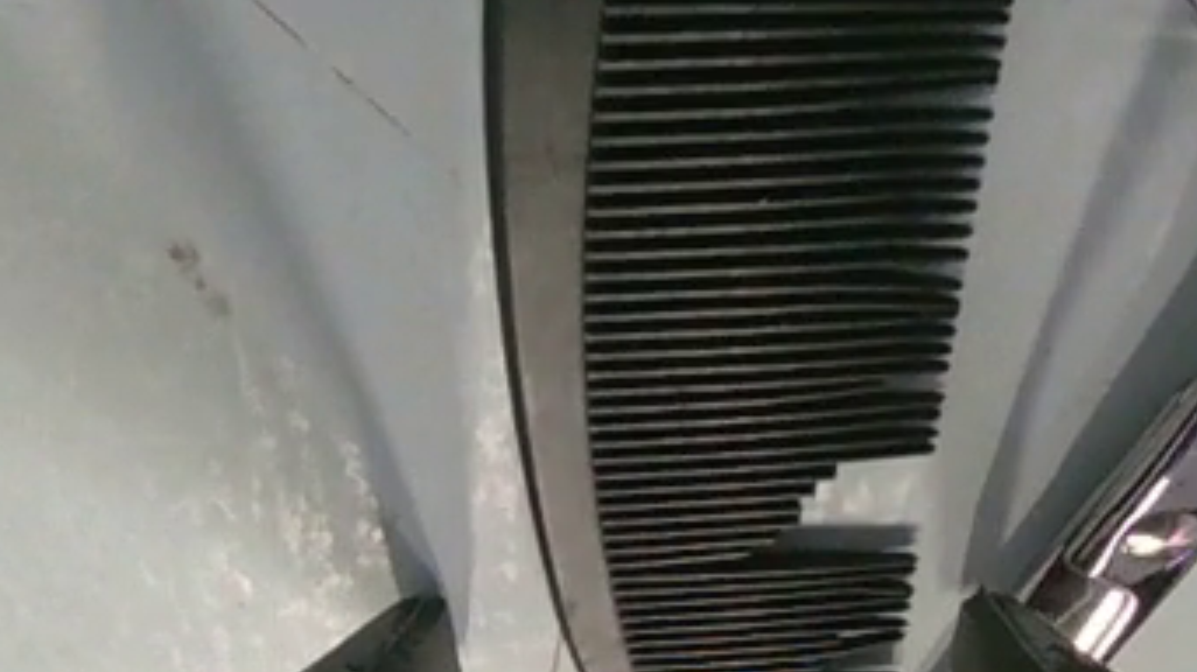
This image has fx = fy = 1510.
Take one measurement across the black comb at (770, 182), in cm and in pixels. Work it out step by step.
Actual size ~ 3.6 cm
Opposite edges: (491, 171), (973, 190)
Apparent size = sqrt((973 - 491)**2 + (190 - 171)**2) = 482 px
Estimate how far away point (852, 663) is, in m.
0.159
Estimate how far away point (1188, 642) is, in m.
0.163
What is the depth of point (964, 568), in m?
0.149
